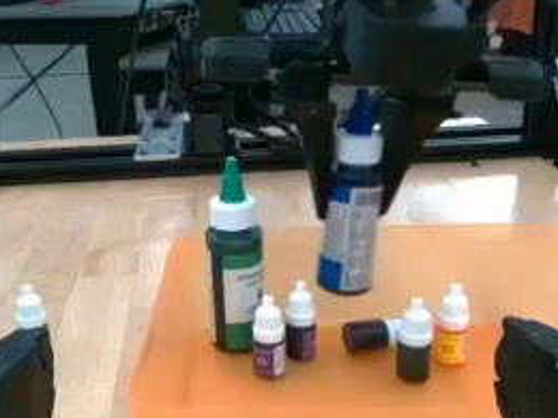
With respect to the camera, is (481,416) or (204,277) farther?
(204,277)

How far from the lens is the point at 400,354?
39.7 cm

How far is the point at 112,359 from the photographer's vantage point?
1.366ft

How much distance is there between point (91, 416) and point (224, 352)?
9.3cm

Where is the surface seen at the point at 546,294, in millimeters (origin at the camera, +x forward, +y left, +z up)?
(441, -161, -52)

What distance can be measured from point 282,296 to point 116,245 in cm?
18.9

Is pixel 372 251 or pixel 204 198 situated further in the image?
pixel 204 198

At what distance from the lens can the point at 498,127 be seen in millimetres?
790

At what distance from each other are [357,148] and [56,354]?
0.222 meters

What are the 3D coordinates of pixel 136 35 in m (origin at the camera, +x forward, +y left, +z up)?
(0.991, 0.208, 0.251)

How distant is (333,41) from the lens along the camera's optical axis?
1.186ft

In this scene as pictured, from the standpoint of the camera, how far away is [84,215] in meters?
0.634

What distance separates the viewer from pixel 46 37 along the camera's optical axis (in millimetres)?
1109

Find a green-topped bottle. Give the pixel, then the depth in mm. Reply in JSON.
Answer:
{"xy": [235, 264], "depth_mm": 407}

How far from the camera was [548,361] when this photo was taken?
9.4cm

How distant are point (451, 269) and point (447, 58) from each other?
152 mm

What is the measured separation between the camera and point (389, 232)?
1.406 ft

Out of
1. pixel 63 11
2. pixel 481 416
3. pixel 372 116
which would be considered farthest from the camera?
pixel 63 11
